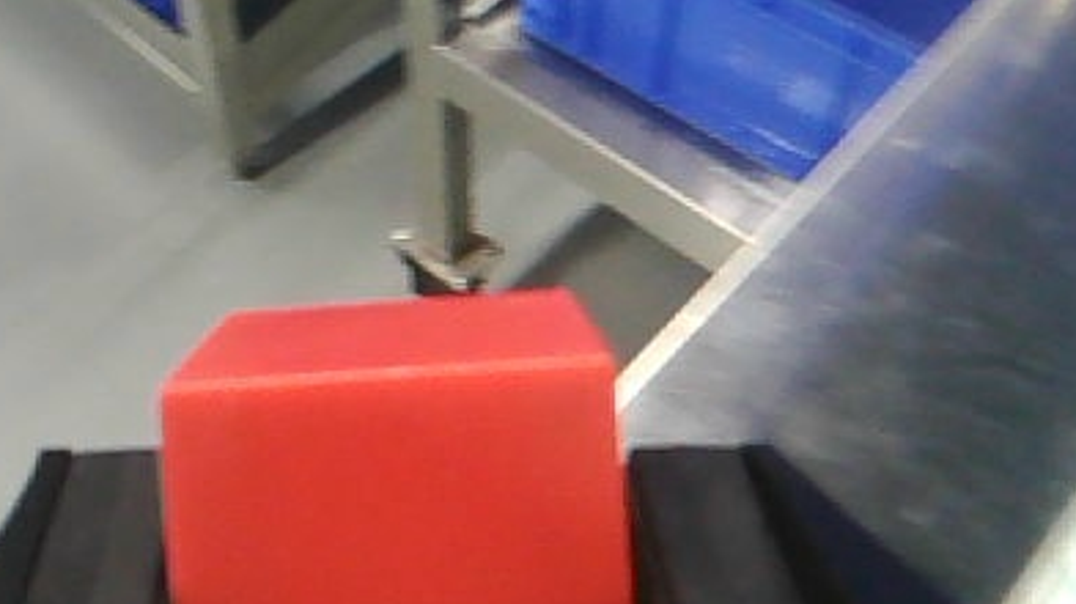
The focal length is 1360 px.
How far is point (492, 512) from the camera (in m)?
0.103
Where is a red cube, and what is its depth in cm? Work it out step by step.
Location: (396, 490)
Edges: (171, 576), (626, 548)
Apparent size = sqrt((626 - 171)^2 + (576 - 548)^2) = 456 px
True size: about 3.4 cm
Depth = focal length * true size / apparent size = 1360 * 3.4 / 456 = 10.1 cm
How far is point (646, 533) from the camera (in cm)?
10.4
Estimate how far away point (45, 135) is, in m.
1.551
